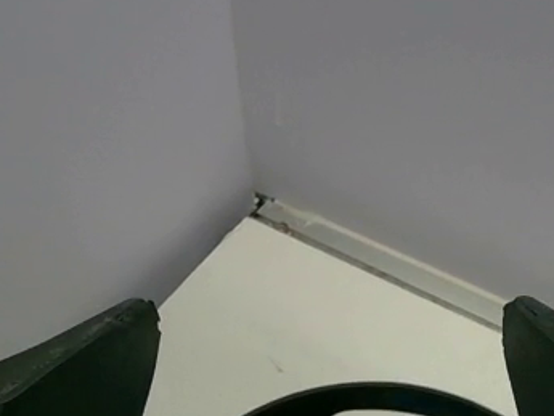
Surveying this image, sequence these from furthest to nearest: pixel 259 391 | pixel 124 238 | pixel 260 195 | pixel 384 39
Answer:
pixel 260 195 > pixel 124 238 > pixel 259 391 > pixel 384 39

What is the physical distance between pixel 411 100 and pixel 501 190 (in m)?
0.104

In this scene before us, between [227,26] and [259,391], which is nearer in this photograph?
[259,391]

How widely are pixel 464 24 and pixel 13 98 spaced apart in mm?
304

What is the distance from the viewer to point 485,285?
0.574m

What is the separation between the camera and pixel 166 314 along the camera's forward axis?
58.8cm

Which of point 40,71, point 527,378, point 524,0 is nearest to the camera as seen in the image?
point 527,378

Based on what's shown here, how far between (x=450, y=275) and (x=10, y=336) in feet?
1.258

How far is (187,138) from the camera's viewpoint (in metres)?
0.584

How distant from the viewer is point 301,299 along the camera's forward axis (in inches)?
23.28

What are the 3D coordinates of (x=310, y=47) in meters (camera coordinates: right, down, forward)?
(0.029, -0.134, 0.535)

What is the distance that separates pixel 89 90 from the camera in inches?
18.54

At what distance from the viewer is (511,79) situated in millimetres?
436

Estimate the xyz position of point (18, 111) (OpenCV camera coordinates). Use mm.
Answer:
(-165, -61, 429)

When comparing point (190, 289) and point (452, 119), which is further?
point (190, 289)

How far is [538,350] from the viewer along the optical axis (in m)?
0.119

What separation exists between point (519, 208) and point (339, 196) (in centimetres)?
18.8

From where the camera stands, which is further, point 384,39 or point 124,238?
point 124,238

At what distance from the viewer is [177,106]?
557mm

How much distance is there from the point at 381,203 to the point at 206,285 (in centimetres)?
18.4

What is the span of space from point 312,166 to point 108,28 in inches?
9.37

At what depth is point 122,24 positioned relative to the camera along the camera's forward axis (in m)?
0.473

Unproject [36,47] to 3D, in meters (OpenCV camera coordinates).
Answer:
(-0.151, -0.101, 0.423)
